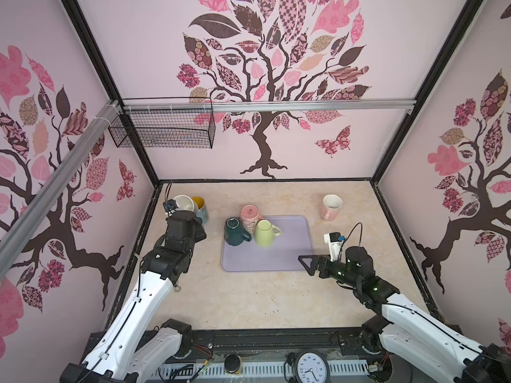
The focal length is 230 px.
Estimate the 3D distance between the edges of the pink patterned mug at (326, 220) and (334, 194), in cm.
12.8
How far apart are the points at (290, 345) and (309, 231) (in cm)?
45.0
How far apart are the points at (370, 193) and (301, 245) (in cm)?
50.3
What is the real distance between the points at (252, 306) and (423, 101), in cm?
102.4
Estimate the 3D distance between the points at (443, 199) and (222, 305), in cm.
89.0
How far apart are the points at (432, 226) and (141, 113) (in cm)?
118.6
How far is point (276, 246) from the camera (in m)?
0.990
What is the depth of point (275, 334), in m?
0.791
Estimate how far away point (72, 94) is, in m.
0.688
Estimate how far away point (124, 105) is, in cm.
93.3
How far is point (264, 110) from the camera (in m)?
0.992
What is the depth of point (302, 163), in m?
1.219
